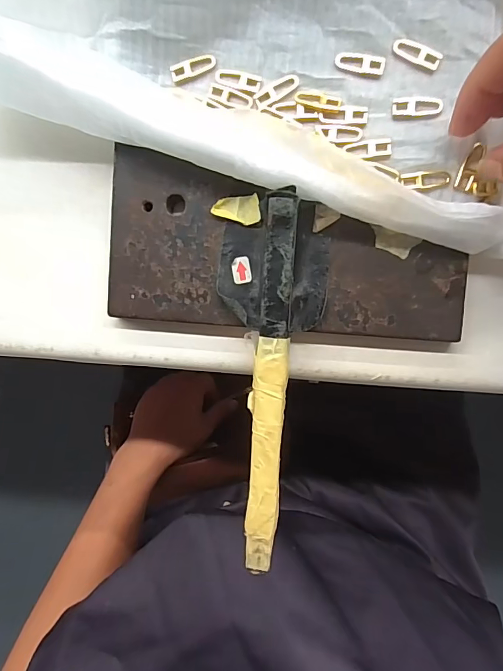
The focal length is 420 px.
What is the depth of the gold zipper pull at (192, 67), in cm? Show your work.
Edge pixels: (171, 77), (216, 59)
Physical size ≈ 2.4 cm
Size in the image = √((216 - 171)² + (77 - 59)²) = 48 px
Depth = focal length · physical size / size in the image = 420 · 2.4 / 48 = 21.0 cm
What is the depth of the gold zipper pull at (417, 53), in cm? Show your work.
Edge pixels: (393, 43), (439, 65)
Physical size ≈ 2.3 cm
Size in the image = √((439 - 393)² + (65 - 43)²) = 51 px
Depth = focal length · physical size / size in the image = 420 · 2.3 / 51 = 18.9 cm
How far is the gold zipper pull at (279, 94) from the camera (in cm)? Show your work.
Edge pixels: (255, 102), (299, 80)
Physical size ≈ 2.4 cm
Size in the image = √((299 - 255)² + (102 - 80)²) = 49 px
Depth = focal length · physical size / size in the image = 420 · 2.4 / 49 = 20.6 cm
